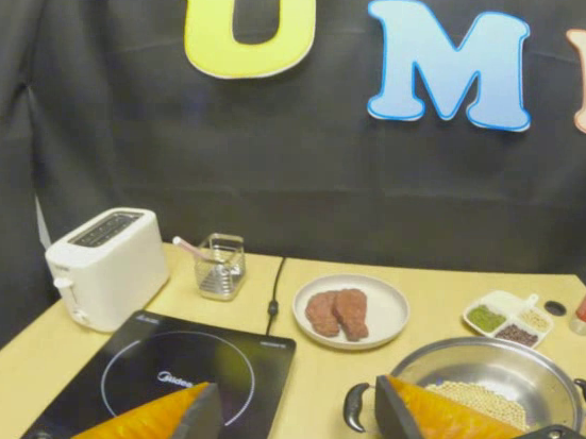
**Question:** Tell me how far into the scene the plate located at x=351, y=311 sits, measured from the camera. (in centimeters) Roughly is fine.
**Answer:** 58 cm

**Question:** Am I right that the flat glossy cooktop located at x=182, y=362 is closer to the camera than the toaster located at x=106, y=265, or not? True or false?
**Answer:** True

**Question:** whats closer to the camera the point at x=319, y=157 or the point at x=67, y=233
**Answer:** The point at x=319, y=157

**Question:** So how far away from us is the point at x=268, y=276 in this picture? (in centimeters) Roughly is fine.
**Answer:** 74 cm

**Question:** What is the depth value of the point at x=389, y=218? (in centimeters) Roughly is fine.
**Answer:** 77 cm

